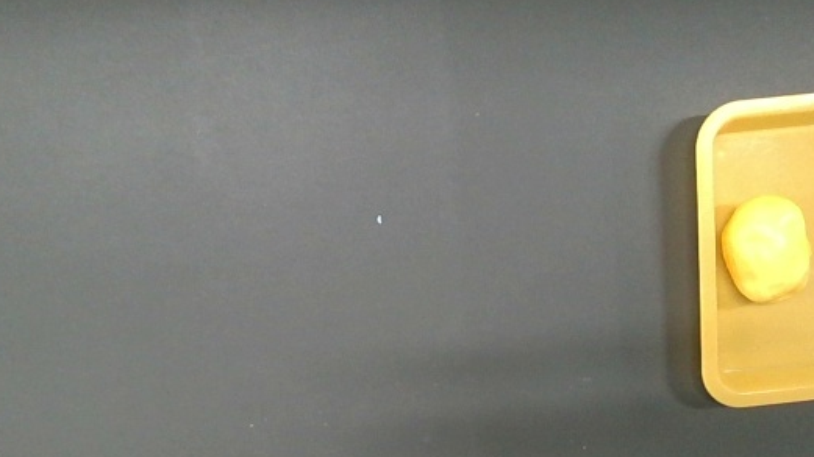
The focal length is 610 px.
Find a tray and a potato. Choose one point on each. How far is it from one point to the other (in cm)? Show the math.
Tray: pixel (713, 253), depth ~ 51.1 cm
Potato: pixel (764, 245), depth ~ 48.5 cm
Difference across the image ~ 2.9 cm
Depth difference = 51.1 - 48.5 = 2.6 cm
Straight-line distance = sqrt(difference across the image**2 + depth difference**2) = sqrt(2.9**2 + 2.6**2) = 3.9 cm
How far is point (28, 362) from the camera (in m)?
0.54
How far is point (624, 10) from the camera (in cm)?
50.9
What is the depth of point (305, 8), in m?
0.51
